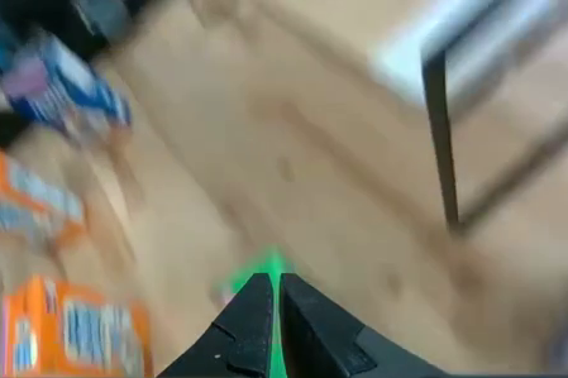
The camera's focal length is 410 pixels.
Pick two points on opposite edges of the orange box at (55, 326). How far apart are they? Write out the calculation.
Actual span ~ 12.3 cm
Endpoints: (2, 327), (148, 326)
Span in the image = sqrt((148 - 2)**2 + (327 - 326)**2) = 146 px
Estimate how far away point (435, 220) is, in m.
0.302
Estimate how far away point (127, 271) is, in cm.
42.7
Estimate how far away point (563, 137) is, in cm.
28.1
